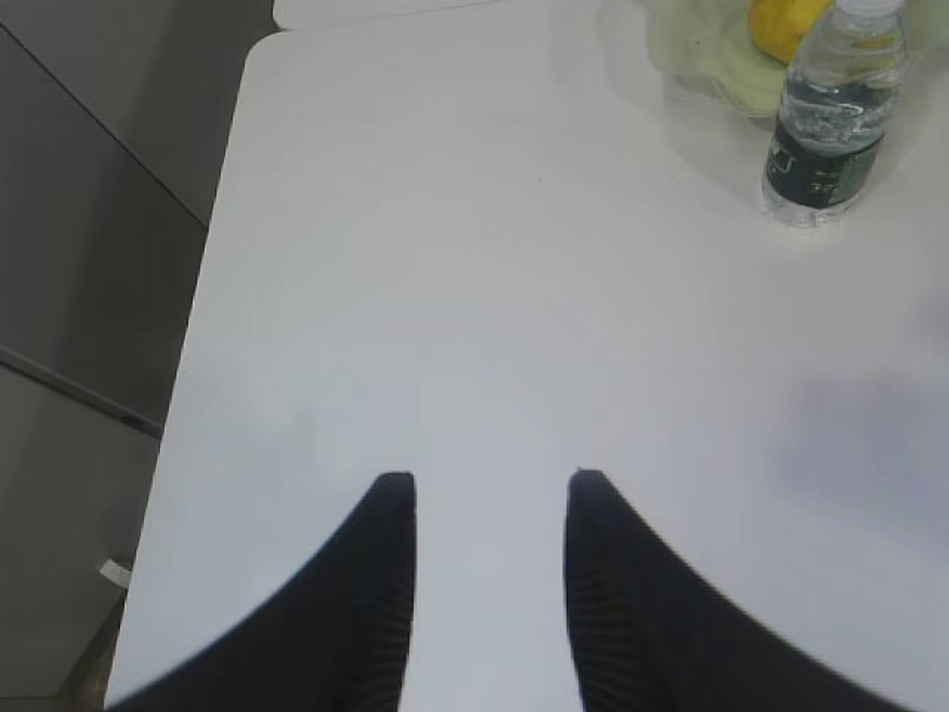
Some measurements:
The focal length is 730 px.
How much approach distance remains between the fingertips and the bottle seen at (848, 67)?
Approx. 29.8 cm.

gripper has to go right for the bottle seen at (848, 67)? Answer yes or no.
Yes

